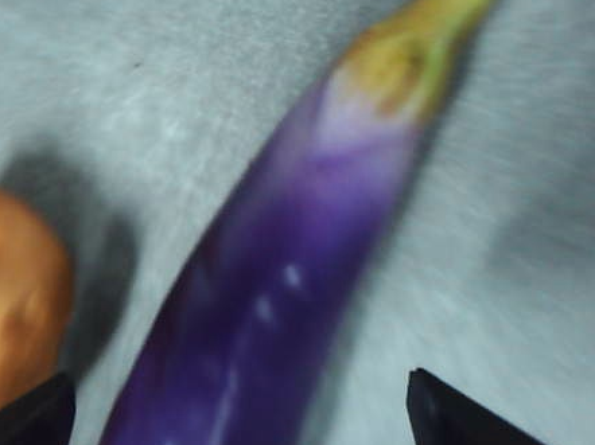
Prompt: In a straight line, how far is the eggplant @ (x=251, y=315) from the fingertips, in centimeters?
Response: 1.6

